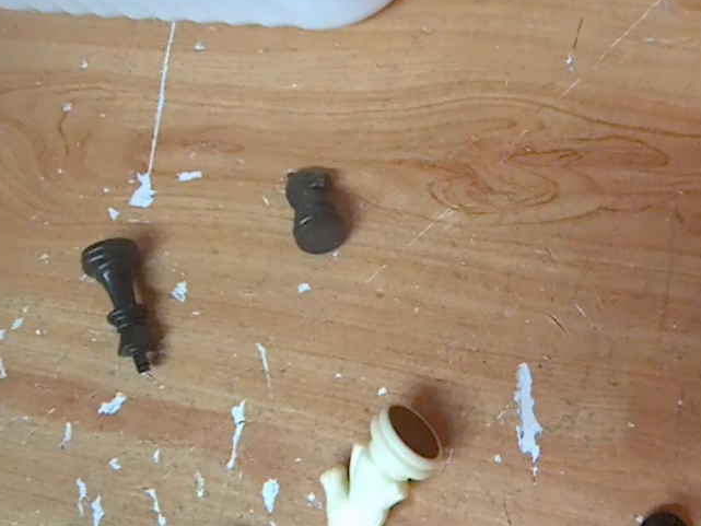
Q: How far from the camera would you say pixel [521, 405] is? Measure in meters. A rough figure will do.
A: 0.23
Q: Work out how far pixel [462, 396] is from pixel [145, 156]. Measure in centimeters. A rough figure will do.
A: 16
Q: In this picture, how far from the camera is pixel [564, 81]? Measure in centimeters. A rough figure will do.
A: 25
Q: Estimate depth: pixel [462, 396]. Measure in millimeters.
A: 239
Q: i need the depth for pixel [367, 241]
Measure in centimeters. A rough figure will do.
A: 27
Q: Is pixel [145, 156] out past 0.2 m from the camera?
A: Yes.
